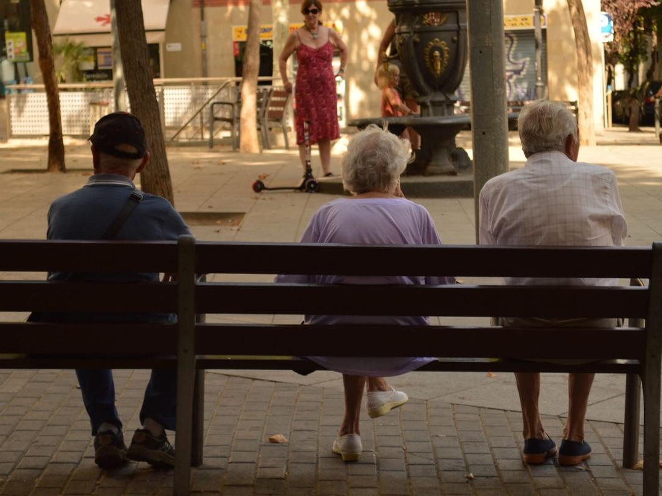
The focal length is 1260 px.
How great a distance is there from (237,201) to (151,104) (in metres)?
2.61

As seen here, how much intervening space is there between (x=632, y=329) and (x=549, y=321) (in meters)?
0.33

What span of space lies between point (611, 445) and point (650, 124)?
36.2 m

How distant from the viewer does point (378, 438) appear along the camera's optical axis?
539 centimetres

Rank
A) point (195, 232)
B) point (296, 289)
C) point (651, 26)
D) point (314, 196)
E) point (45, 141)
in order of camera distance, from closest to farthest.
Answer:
point (296, 289) → point (195, 232) → point (314, 196) → point (45, 141) → point (651, 26)

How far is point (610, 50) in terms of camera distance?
1890 inches

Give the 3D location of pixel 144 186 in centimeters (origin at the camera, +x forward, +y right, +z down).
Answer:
(1129, -167, -55)

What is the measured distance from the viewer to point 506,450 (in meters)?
5.18

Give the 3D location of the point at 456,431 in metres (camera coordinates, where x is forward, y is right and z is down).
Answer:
(5.49, 0.55, 0.80)

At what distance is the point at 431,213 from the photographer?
40.8 feet

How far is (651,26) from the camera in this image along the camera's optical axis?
46.1m

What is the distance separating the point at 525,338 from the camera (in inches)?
175

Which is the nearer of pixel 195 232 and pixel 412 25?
pixel 195 232

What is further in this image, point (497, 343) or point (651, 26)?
point (651, 26)

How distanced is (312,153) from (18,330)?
18112 mm

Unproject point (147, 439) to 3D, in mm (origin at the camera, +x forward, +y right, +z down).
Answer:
(4828, -705, 734)

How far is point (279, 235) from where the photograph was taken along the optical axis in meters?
10.9

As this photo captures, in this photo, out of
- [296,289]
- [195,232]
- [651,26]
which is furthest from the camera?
[651,26]

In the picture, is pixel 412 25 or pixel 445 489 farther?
pixel 412 25

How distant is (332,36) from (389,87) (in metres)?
1.11

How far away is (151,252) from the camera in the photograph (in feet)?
14.5

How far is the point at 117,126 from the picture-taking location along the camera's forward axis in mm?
4879

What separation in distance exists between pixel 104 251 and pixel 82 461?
42.9 inches
